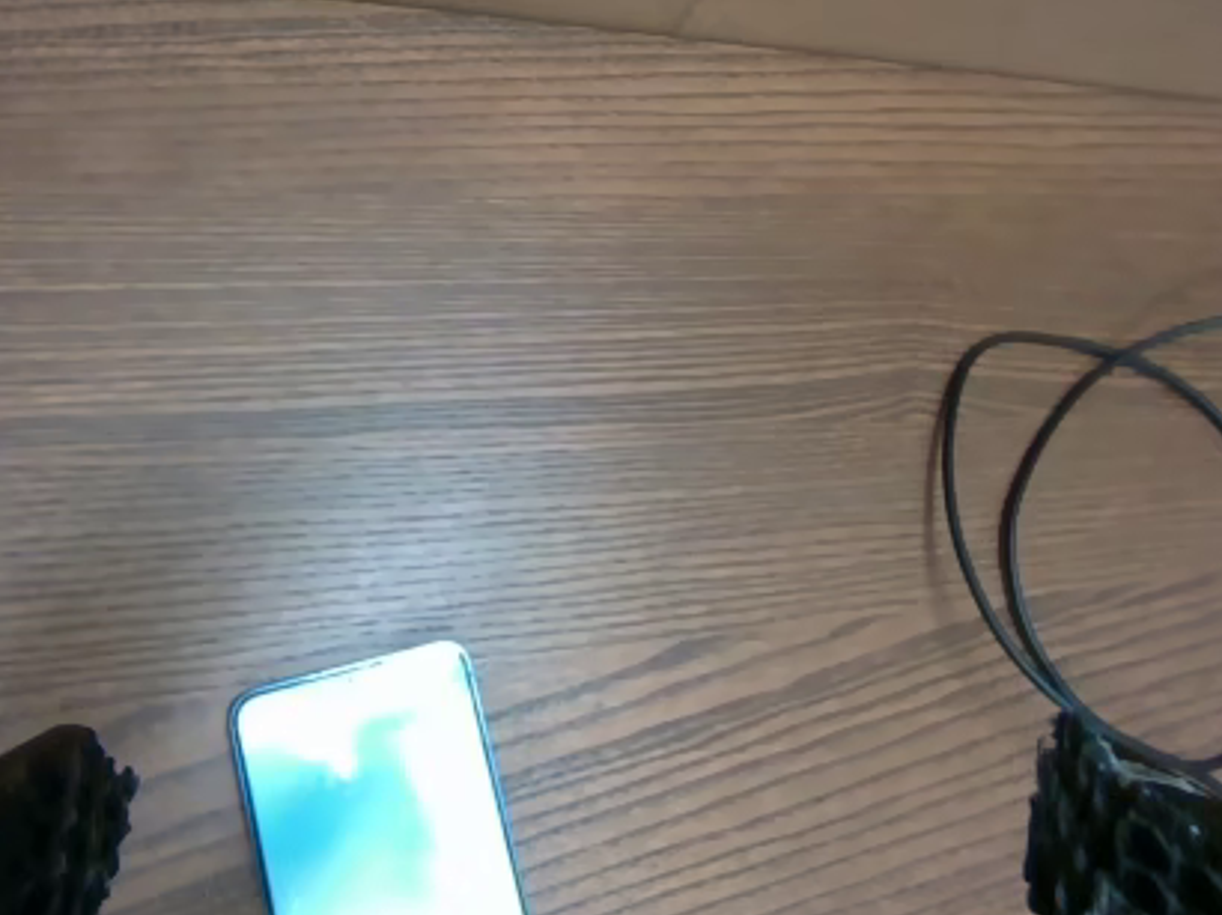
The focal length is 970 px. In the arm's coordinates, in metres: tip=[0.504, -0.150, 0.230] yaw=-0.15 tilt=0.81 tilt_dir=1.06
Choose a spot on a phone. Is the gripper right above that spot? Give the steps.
Phone: pixel (362, 746)
Spot straight below the gripper: (329, 733)
Offset right in the image ≈ 0.010 m
Offset up in the image ≈ -0.004 m
Image right, in the arm's axes = (cos(yaw), sin(yaw)) = (cos(-0.15), sin(-0.15)) = (0.989, -0.149)
Image up, in the arm's axes = (-sin(yaw), cos(yaw)) = (0.149, 0.989)
Move = offset right * image right + offset up * image up = 0.010 * (0.989, -0.149) + (-0.004) * (0.149, 0.989) = (0.009, -0.005) m
Target = tip + move = (0.504, -0.150) + (0.009, -0.005) = (0.513, -0.155) m
Length of the move = sqrt(0.009^2 + (-0.005)^2) = 0.010 m
Lined up (within 0.02 m)? 0.010 < 0.02, so yes
